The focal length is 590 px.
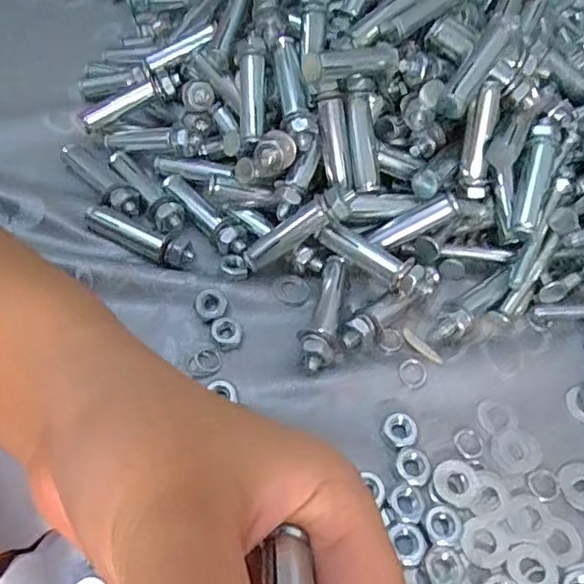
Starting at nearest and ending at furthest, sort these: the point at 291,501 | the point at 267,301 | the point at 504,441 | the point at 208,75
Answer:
the point at 291,501, the point at 504,441, the point at 267,301, the point at 208,75

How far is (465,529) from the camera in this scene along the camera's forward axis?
0.210 metres

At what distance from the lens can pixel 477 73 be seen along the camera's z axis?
240 mm

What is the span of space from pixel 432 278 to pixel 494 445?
7.4 cm

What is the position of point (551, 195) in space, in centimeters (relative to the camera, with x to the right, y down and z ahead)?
(11.4, -4.3, 26.3)

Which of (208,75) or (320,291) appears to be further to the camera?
(208,75)

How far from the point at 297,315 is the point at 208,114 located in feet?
0.379

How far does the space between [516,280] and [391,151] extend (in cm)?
8.1

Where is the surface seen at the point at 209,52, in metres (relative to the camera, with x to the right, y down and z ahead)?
(-0.041, -0.117, 0.283)

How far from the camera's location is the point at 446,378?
0.241 m

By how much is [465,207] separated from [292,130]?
0.276 feet

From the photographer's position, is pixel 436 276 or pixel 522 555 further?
pixel 436 276

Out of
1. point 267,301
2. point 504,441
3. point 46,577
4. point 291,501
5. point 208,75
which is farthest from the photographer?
point 208,75

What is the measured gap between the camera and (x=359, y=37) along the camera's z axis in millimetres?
258

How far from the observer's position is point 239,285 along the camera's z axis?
0.256m

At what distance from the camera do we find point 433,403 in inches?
9.28

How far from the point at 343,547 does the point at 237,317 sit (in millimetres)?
128

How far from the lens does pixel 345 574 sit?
131mm

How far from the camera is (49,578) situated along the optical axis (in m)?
0.188

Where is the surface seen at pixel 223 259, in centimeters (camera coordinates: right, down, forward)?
(-3.1, -1.5, 26.2)

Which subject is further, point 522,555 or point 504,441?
point 504,441

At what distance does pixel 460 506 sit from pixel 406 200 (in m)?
0.126

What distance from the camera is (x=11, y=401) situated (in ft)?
0.519
